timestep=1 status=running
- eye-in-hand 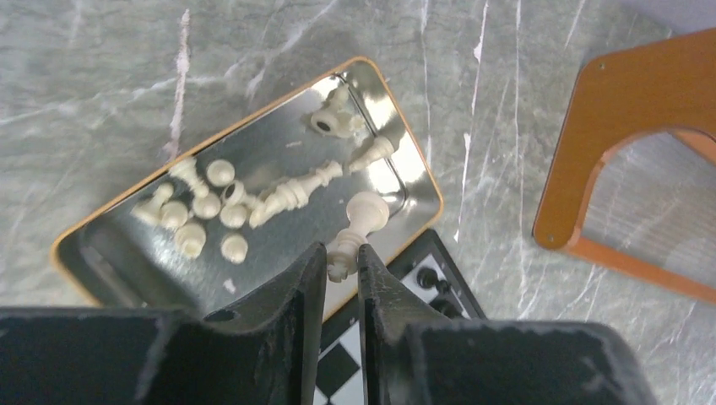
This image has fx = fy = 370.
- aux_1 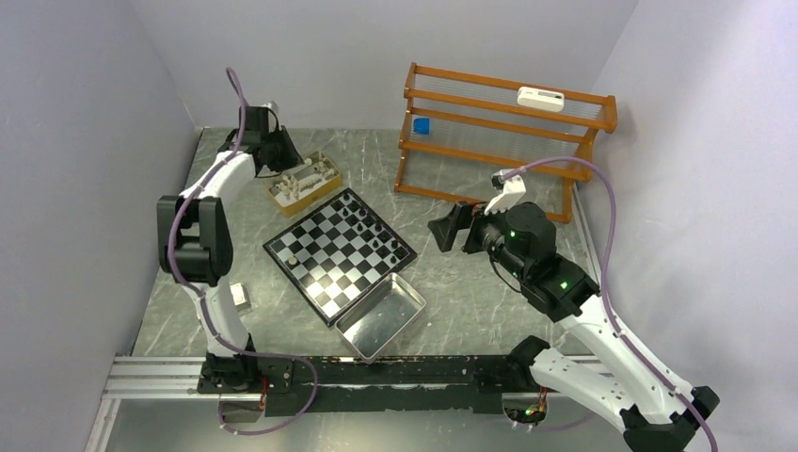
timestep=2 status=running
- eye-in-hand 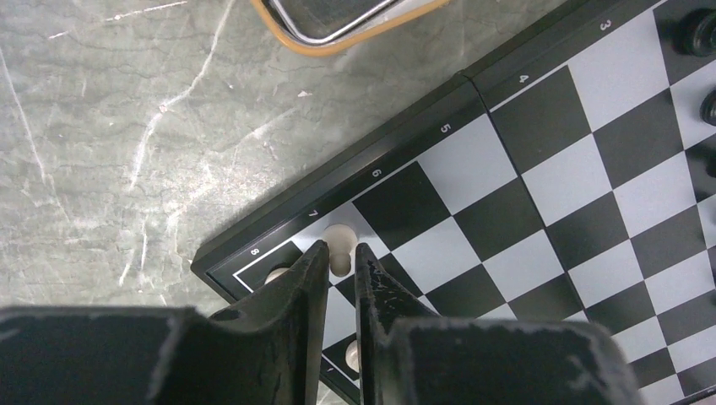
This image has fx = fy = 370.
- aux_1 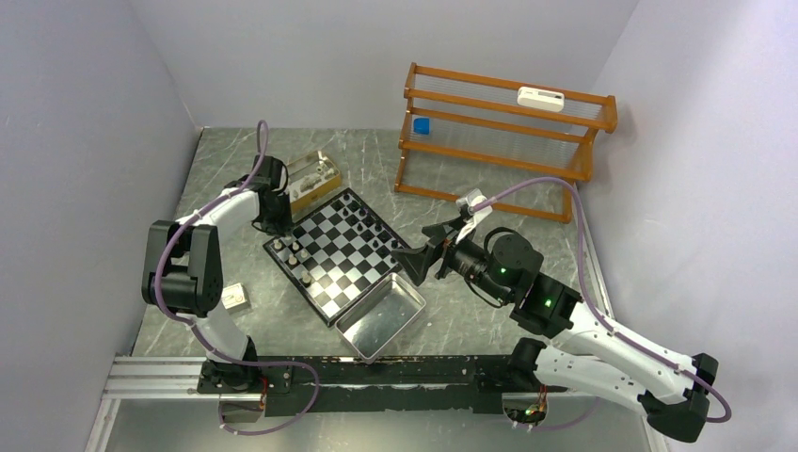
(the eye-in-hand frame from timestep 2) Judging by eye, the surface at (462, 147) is one hundred forty-four millimetres from the camera.
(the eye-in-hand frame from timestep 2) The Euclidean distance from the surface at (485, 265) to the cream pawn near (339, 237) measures seventy-three millimetres.
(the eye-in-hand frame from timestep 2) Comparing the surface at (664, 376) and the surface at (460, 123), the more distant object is the surface at (664, 376).
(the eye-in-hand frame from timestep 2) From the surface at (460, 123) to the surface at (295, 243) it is eighty-four millimetres.
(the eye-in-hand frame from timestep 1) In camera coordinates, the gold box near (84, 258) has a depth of one hundred ninety-eight millimetres.
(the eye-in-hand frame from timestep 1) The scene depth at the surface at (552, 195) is three hundred forty-six millimetres.
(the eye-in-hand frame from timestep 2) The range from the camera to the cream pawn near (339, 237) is one hundred fifty-three millimetres.
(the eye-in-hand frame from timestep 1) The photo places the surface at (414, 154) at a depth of two hundred forty-four millimetres.
